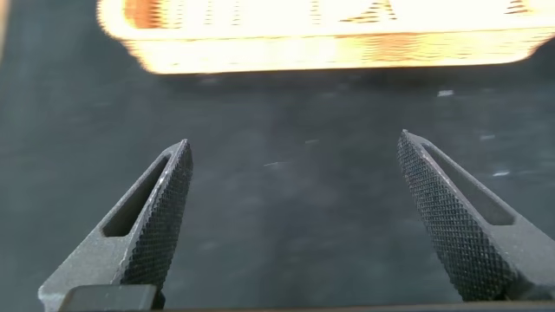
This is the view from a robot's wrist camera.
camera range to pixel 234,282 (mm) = 256
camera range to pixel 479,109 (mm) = 273
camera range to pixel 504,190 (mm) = 255
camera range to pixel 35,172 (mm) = 290
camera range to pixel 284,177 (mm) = 273
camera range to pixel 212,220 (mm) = 269
